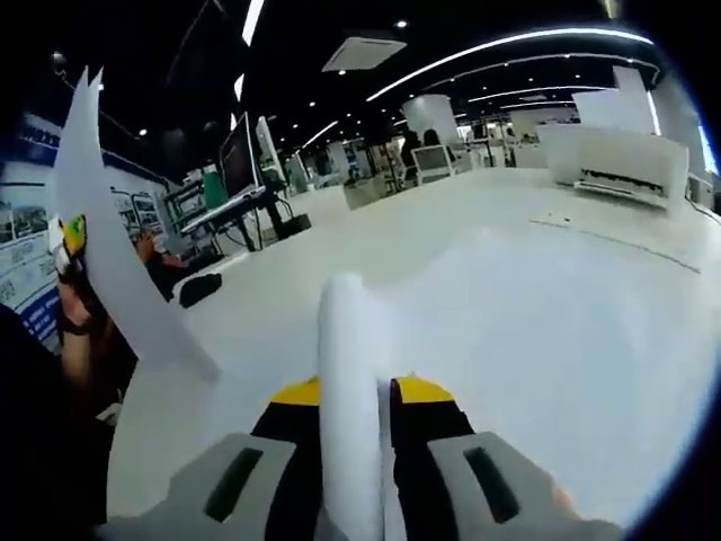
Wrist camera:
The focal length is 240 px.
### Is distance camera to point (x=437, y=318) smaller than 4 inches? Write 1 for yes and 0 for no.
0

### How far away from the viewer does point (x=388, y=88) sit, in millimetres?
Around 3961 millimetres.

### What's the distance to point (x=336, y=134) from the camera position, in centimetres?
Around 490.0 centimetres.

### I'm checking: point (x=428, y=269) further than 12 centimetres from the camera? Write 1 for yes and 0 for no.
1

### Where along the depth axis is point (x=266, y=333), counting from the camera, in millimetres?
Around 209 millimetres.

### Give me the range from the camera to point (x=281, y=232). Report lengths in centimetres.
Around 79.5 centimetres.

